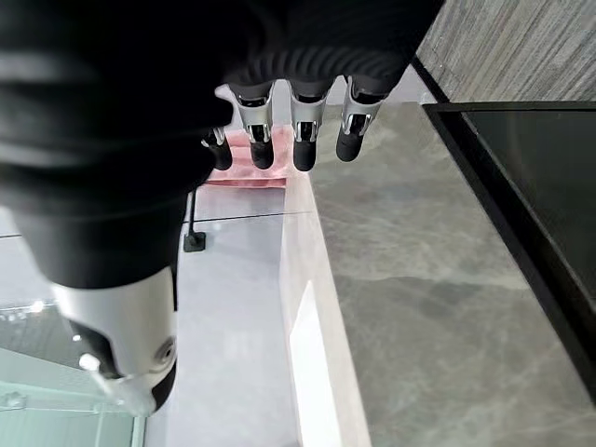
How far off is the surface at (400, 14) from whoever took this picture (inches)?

2.7in

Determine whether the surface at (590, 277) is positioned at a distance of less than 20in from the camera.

yes

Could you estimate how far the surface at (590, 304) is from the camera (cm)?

22.4cm

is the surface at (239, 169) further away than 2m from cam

no

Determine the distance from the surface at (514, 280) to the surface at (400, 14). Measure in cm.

24.3cm

